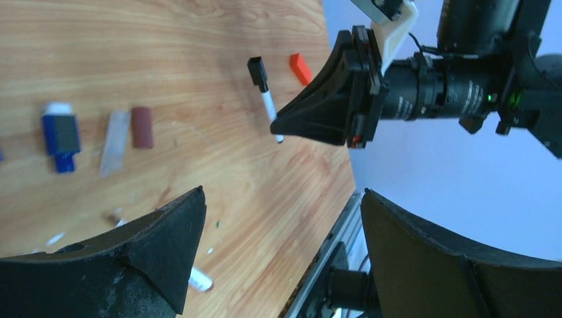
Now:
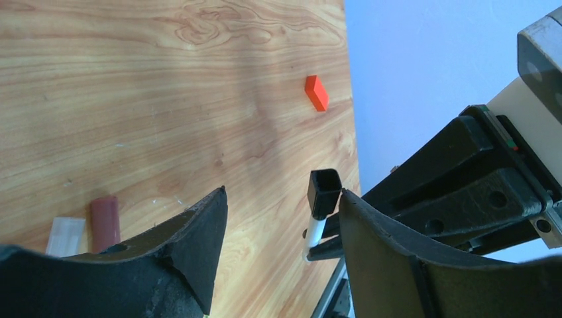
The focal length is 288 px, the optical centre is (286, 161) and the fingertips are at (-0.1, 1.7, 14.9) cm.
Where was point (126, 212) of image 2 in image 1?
[156, 125]
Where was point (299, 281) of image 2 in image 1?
[296, 227]
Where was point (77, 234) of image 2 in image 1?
[126, 125]
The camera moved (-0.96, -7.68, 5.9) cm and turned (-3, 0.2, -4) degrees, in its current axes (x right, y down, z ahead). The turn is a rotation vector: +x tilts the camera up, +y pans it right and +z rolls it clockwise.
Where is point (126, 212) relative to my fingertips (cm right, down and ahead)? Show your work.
Same point in image 1: (156, 125)
Lens distortion: small
With the camera's turn undone = (156, 125) rotated by (3, -0.2, 4) degrees = (157, 100)
Parallax in y = 100 - 212 = -112 px
Pixels from centre = 100 - 161 = -61 px
Depth = (focal length * move down - pixels from centre * move ahead) / parallax = (288 * (-7.68) - (-61) * 5.9) / (-112) = (-2211.84 - (-359.9)) / (-112) = -1851.94 / (-112) = 16.5 cm
Right of the camera ≈ -9.3 cm
Down from the camera ≈ 3.0 cm
Offset = (right, down, depth) - fingertips = (-9.3, 3.0, 16.5) - (-0.1, 1.7, 14.9) = (-9.2, 1.3, 1.6) cm
Between the fingers? no
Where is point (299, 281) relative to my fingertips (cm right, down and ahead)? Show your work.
Same point in image 1: (296, 227)
Lens distortion: small
With the camera's turn undone = (296, 227) rotated by (3, -0.2, 4) degrees = (291, 212)
Parallax in y = 212 - 281 = -69 px
Pixels from centre = 212 - 161 = 51 px
Depth = (focal length * move down - pixels from centre * move ahead) / parallax = (288 * (-7.68) - 51 * 5.9) / (-69) = (-2211.84 - 300.9) / (-69) = -2512.74 / (-69) = 36.4 cm
Right of the camera = (x - centre x) * depth / focal length = (299 - 286) * 36.4 / 288 = 1.6 cm
Down from the camera = (y - centre y) * depth / focal length = (281 - 161) * 36.4 / 288 = 15.2 cm
Offset = (right, down, depth) - fingertips = (1.6, 15.2, 36.4) - (-0.1, 1.7, 14.9) = (1.7, 13.5, 21.5) cm
Between the fingers? no
